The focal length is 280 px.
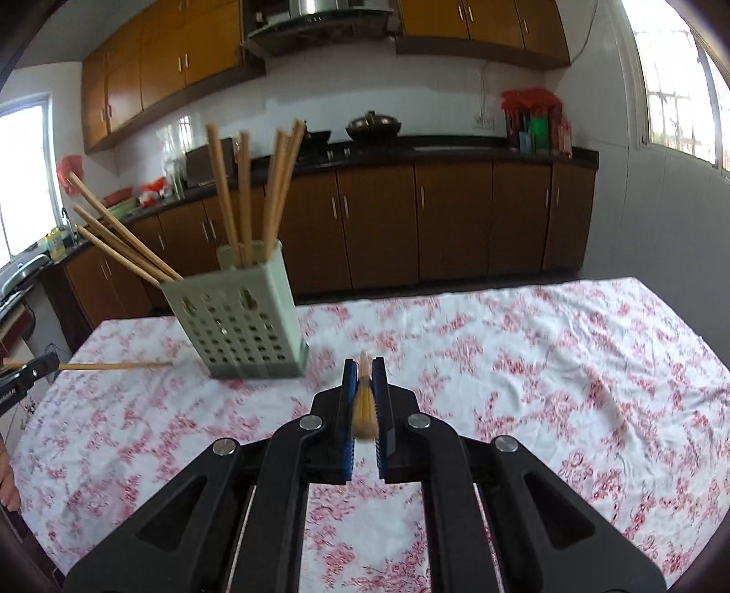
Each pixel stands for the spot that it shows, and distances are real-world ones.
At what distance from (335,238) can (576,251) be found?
1.478 meters

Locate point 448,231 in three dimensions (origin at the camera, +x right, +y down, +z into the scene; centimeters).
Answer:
(42.5, -33.2, 136.6)

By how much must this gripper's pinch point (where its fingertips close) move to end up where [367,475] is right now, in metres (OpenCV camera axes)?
(0.001, 0.107, 0.064)

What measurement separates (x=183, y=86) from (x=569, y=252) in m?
2.570

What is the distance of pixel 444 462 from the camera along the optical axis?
0.061 m

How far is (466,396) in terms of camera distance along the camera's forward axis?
25.1 centimetres

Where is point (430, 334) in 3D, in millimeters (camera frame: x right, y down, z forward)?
(81, 46, 338)

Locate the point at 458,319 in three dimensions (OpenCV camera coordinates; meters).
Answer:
(0.123, 0.031, 0.355)

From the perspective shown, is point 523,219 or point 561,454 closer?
point 561,454

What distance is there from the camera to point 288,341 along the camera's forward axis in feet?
0.895

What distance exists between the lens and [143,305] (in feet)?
5.059

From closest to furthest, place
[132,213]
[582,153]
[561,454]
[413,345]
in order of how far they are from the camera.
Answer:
1. [561,454]
2. [413,345]
3. [582,153]
4. [132,213]

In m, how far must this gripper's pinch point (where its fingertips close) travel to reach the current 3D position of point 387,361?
0.182

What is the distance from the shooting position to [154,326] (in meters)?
0.409

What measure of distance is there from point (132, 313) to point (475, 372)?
6.671 ft

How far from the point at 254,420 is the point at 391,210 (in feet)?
4.015

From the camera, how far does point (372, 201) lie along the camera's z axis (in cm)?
129.5

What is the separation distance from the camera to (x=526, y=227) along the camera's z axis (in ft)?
4.366

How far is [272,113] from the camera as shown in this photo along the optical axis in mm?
1502

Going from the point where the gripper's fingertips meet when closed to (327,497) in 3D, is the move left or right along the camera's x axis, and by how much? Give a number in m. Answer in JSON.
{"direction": "left", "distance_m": 0.030}

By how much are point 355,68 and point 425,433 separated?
196.2 cm

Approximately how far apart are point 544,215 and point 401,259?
861mm

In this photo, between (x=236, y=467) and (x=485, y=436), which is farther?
(x=485, y=436)

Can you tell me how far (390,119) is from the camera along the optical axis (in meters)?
1.270

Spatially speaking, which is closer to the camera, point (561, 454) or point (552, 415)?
point (561, 454)

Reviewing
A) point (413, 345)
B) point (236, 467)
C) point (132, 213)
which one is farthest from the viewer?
point (132, 213)

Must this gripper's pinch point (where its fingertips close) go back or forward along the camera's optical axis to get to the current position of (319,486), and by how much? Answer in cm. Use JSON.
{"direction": "forward", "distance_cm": 5.7}
